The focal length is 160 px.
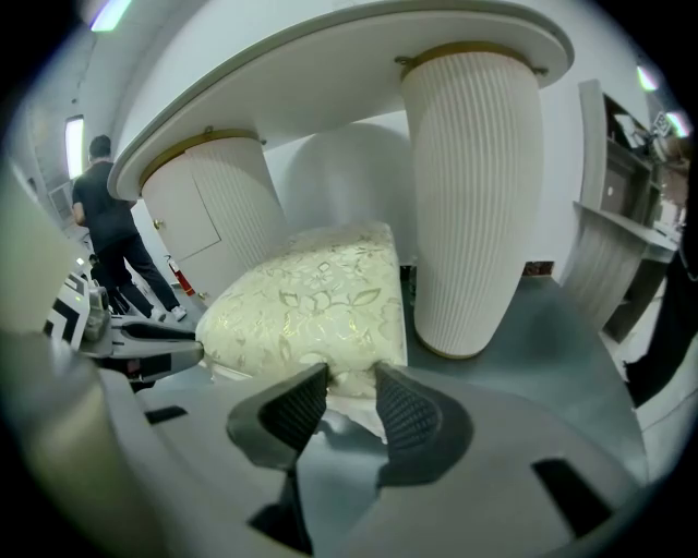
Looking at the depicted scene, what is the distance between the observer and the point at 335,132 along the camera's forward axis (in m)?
0.505

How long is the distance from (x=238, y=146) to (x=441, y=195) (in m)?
0.463

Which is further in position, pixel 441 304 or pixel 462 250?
pixel 441 304

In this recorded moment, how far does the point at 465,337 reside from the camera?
1.201 ft

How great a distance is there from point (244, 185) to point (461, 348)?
0.711 meters

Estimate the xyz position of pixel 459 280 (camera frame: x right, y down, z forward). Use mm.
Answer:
(226, -1, 302)

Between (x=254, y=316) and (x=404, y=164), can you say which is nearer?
(x=254, y=316)

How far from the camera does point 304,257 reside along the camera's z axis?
185 mm

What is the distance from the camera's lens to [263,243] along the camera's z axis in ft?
1.338

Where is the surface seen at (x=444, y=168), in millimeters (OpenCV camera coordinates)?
(157, -188, 219)

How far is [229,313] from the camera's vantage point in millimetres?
144

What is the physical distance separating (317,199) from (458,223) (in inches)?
23.86

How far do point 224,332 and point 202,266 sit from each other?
32.8 cm

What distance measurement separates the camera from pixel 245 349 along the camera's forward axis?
0.124 metres

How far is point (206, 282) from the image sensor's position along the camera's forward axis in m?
0.353

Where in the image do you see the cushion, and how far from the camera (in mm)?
(312, 295), 140 mm

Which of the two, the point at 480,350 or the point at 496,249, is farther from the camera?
the point at 480,350

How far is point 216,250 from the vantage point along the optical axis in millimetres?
327
